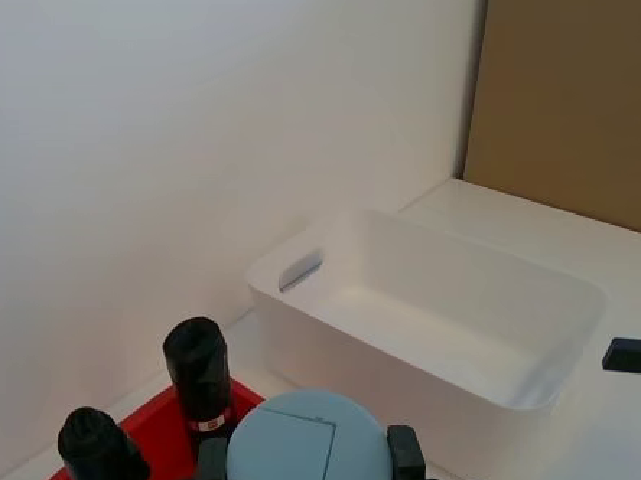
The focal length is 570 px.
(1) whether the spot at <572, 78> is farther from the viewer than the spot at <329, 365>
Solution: Yes.
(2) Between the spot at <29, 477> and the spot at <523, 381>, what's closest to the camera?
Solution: The spot at <29, 477>.
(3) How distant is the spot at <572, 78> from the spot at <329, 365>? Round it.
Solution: Approx. 58 centimeters.
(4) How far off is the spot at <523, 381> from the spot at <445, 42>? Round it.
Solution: Approx. 50 centimeters.
